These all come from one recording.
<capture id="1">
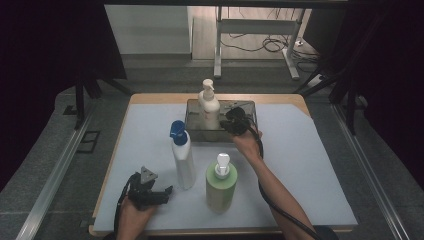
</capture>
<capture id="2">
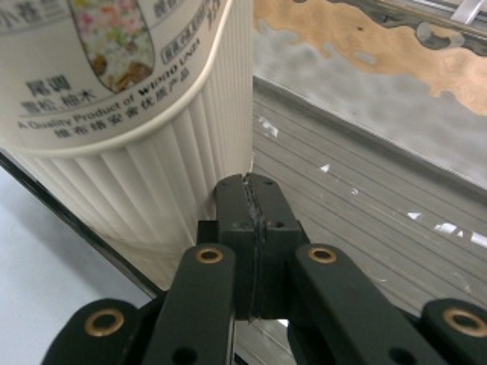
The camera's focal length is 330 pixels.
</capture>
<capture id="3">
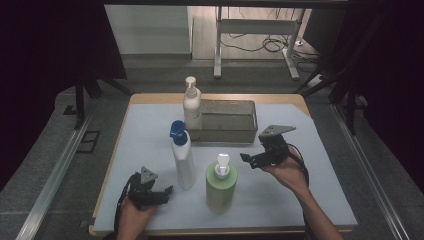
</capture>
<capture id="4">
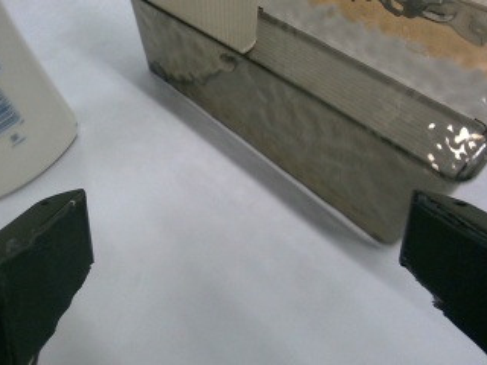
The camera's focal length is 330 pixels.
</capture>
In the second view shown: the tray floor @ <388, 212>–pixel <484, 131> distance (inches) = 2.2
